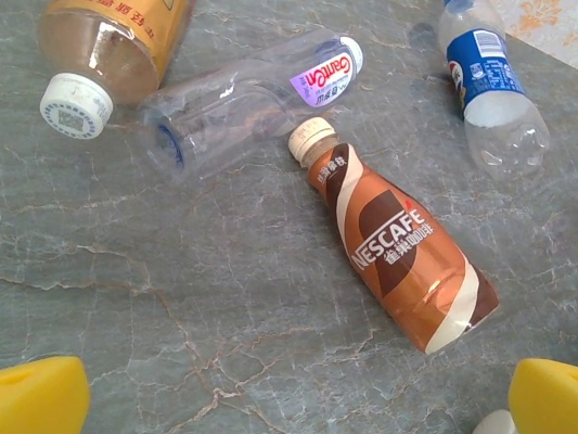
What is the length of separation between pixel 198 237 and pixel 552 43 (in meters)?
0.57

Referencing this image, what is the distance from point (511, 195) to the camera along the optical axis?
15.67 inches

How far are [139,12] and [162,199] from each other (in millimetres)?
99

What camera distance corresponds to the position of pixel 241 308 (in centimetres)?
24.1

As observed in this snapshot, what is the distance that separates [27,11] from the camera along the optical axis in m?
0.27

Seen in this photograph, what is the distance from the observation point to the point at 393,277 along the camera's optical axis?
25.2 cm

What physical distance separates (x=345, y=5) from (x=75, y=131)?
0.31 metres

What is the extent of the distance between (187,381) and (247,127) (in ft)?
0.46

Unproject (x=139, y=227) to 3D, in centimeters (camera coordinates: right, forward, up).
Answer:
(-8.3, 23.6, -0.6)

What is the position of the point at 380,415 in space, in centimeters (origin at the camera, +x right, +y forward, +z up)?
(5.3, 24.7, -11.6)

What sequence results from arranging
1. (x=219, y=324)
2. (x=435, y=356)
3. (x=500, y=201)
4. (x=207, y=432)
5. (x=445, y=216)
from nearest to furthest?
(x=207, y=432)
(x=219, y=324)
(x=435, y=356)
(x=445, y=216)
(x=500, y=201)

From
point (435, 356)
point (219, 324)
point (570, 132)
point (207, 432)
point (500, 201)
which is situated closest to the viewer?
point (207, 432)

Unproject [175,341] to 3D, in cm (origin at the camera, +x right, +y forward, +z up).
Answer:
(-5.8, 21.8, -6.4)

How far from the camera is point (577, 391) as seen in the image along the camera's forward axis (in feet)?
0.24

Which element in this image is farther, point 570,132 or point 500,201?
point 570,132

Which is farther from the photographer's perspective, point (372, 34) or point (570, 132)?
point (570, 132)

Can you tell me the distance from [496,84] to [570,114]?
23.1 centimetres

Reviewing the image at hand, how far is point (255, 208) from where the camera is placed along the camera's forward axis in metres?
0.27

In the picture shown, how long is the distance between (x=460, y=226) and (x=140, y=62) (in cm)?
26.7

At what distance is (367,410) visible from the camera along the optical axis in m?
0.25

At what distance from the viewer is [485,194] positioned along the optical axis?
0.38 meters

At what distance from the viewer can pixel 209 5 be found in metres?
0.34

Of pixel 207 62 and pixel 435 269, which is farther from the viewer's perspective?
pixel 207 62
